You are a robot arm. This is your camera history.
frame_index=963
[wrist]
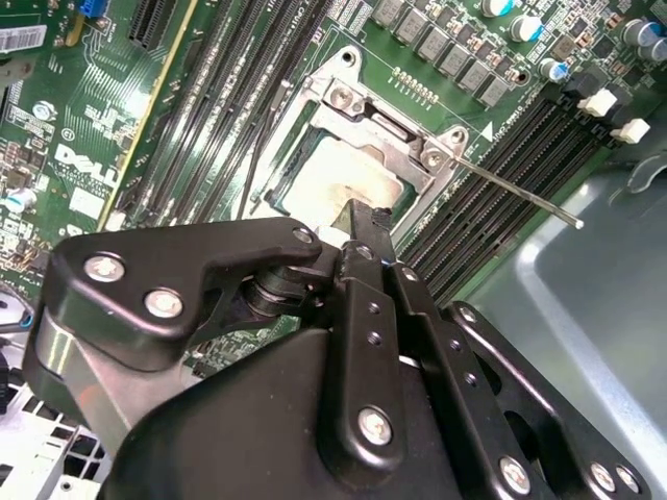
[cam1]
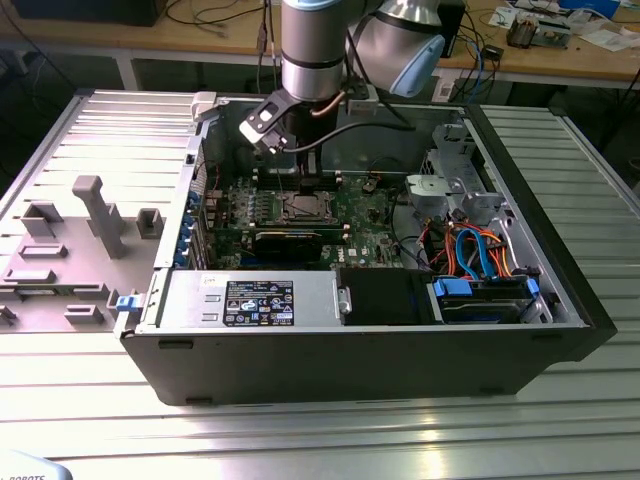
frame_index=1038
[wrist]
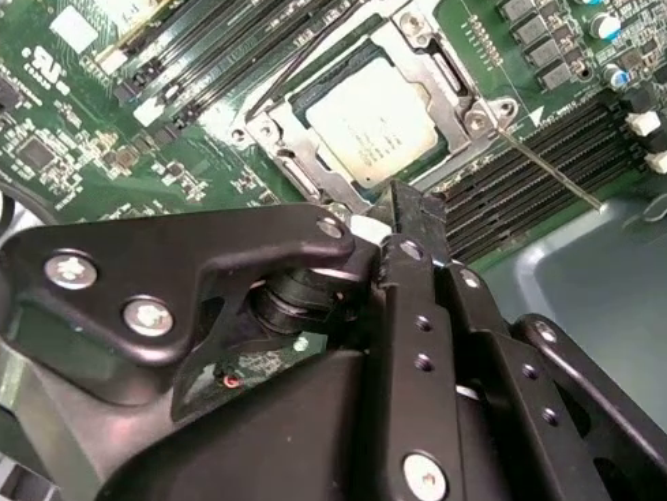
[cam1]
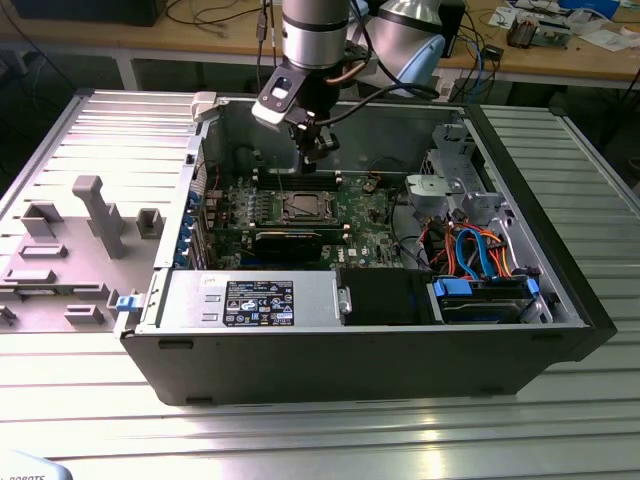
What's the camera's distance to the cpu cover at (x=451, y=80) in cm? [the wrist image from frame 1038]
20.3
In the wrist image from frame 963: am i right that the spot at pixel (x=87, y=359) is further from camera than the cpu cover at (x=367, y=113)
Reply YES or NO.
NO.
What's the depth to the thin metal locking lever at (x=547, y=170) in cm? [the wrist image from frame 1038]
22.3
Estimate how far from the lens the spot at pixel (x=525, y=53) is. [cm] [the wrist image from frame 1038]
19.9
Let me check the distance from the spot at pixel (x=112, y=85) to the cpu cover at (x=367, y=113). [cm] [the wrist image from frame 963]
10.2
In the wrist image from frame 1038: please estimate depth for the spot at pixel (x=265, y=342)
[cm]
10.9
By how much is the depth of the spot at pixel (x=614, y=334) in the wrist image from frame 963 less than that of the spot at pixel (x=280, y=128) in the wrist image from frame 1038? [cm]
6.7
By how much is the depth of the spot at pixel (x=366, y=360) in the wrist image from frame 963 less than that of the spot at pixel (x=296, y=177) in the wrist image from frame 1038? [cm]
15.0
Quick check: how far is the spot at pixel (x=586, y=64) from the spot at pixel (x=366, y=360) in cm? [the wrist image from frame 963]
15.6
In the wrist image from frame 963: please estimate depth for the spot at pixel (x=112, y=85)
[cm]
16.1
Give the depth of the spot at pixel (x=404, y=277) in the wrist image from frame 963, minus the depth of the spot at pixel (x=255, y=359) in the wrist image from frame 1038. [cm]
-16.3
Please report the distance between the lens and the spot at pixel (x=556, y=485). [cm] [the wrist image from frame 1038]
6.9
